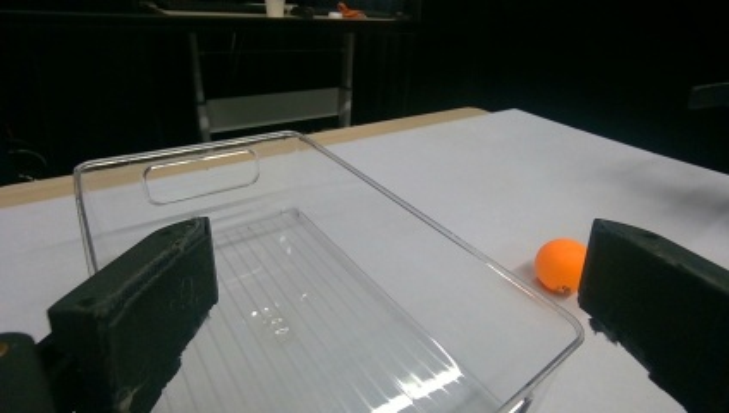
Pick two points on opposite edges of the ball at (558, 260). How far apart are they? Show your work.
True size ≈ 4.1 cm
Edge pixels: (552, 291), (564, 237)
Size in pixels = √((564 - 552)² + (291 - 237)²) = 55 px
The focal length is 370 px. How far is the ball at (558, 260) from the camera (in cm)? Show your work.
Depth = focal length · true size / size in pixels = 370 · 4.1 / 55 = 27.6 cm
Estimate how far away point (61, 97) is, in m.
1.114
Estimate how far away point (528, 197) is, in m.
0.423
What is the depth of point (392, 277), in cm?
26.5
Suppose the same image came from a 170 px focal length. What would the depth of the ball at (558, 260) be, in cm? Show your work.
Depth = focal length · true size / size in pixels = 170 · 4.1 / 55 = 12.7 cm
